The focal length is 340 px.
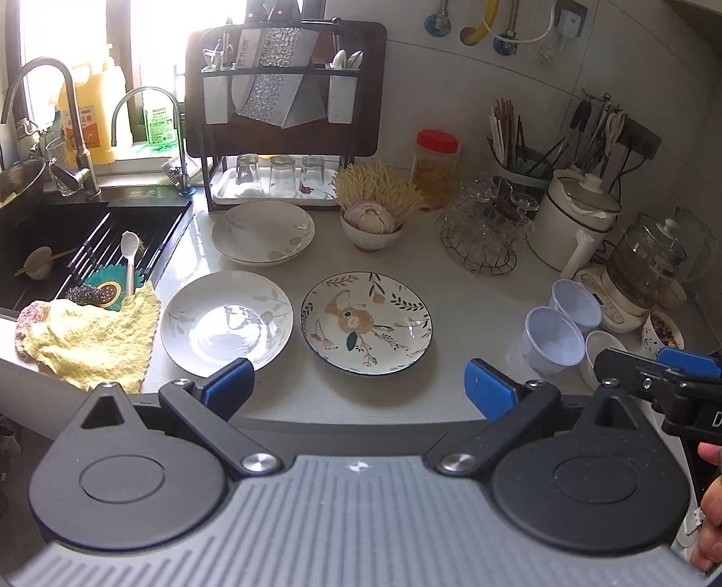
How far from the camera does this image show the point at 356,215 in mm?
548

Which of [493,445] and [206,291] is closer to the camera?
[493,445]

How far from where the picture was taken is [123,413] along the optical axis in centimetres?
6.8

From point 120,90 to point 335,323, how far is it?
2.764 ft

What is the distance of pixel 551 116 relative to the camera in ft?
2.234

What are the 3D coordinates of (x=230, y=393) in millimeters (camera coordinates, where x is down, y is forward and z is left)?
(42, 115, 49)

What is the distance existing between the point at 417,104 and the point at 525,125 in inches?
11.24

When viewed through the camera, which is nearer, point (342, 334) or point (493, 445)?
point (493, 445)

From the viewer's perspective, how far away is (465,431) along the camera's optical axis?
40.8 cm

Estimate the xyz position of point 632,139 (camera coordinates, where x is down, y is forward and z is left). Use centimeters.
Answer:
(-42.4, 68.8, -80.6)

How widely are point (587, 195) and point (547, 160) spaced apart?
0.203m

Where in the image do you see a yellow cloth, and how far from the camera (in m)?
[90, 339], 0.382 m

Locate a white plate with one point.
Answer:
(227, 322)

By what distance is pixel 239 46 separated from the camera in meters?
0.436

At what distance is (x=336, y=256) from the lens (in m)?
0.601

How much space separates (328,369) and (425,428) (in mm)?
150

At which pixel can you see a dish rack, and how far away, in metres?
(280, 136), 0.632 metres

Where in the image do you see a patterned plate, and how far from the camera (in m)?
(367, 322), 0.493 m

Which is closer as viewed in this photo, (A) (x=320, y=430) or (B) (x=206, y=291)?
(A) (x=320, y=430)

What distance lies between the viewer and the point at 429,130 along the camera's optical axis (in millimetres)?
702

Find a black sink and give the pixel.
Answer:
[68, 244]

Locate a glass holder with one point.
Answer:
(488, 230)

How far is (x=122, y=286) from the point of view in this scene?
1.866ft
